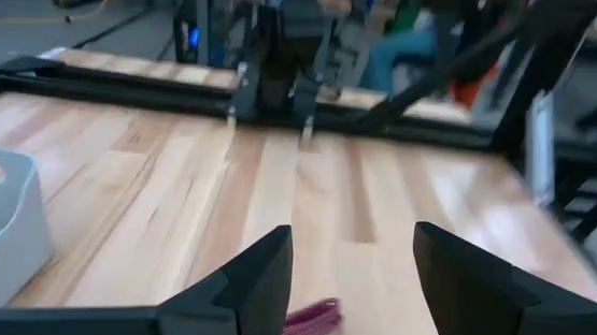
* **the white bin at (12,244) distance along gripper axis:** 10.5 cm
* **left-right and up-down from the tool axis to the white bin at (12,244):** left by 21.8 cm, then down by 6.6 cm
